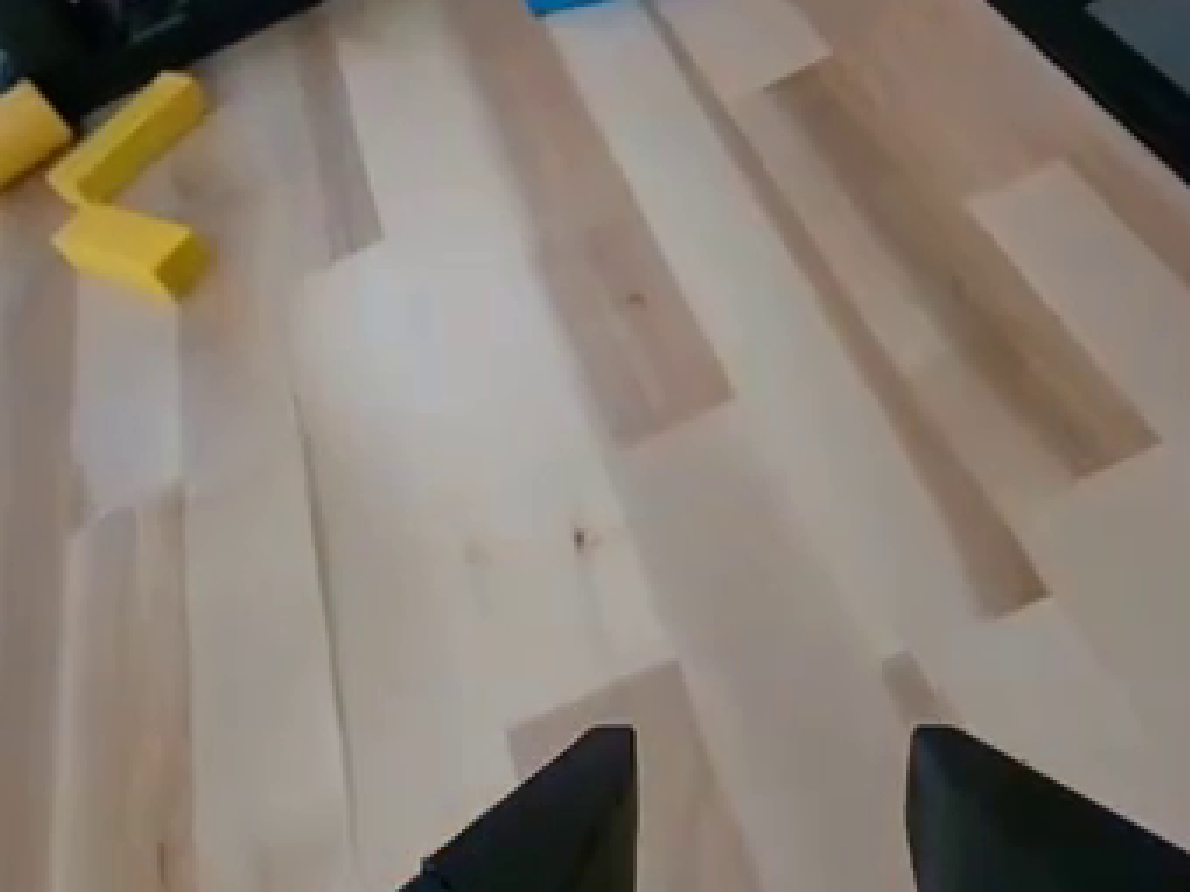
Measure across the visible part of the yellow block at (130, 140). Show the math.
True size: about 7.8 cm
Opposite edges: (68, 198), (195, 82)
Apparent size = sqrt((195 - 68)^2 + (198 - 82)^2) = 172 px
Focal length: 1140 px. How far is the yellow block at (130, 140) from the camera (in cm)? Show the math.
Distance from the camera = focal length * true size / apparent size = 1140 * 7.8 / 172 = 51.7 cm
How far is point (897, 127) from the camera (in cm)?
37.3
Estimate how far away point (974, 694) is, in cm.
25.3
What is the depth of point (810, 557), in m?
0.287
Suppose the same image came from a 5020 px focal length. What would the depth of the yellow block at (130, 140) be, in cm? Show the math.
Distance from the camera = focal length * true size / apparent size = 5020 * 7.8 / 172 = 227.7 cm
